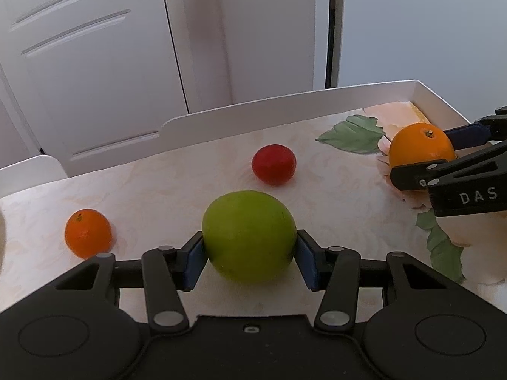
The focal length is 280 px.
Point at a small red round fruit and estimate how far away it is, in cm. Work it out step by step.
Location: (273, 164)
Opposite edges: (252, 157), (295, 171)
Apparent size = √((295 − 252)² + (171 − 157)²) = 45 px
True size ≈ 3.4 cm
Distance = focal length × true size / apparent size = 280 × 3.4 / 45 = 21.2 cm
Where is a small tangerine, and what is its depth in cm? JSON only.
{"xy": [88, 233], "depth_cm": 16.5}
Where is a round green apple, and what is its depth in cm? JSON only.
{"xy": [249, 235], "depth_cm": 12.4}
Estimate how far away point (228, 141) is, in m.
0.252
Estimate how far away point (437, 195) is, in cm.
12.3
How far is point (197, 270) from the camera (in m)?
0.118
